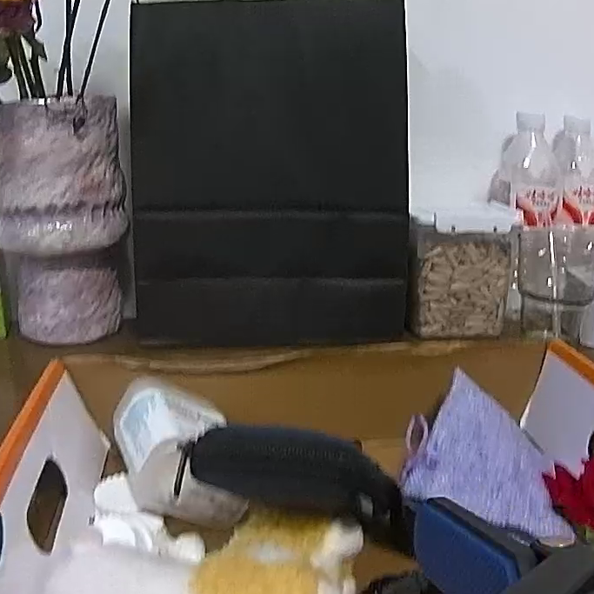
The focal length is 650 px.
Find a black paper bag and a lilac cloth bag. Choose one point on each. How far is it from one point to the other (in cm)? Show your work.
Black paper bag: at (268, 170), depth ≈ 58.7 cm
Lilac cloth bag: at (481, 466), depth ≈ 28.9 cm
Offset across the image ≈ 23.1 cm
Depth offset = 58.7 - 28.9 = 29.8 cm
Straight-line distance = √(offset across the image² + depth offset²) = √(23.1² + 29.8²) = 37.7 cm
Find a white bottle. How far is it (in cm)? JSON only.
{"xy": [159, 449], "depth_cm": 33.4}
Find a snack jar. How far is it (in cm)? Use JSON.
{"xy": [463, 283], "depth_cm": 60.8}
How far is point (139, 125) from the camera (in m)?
0.582
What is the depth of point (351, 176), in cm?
57.7
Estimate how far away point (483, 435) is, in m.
0.309
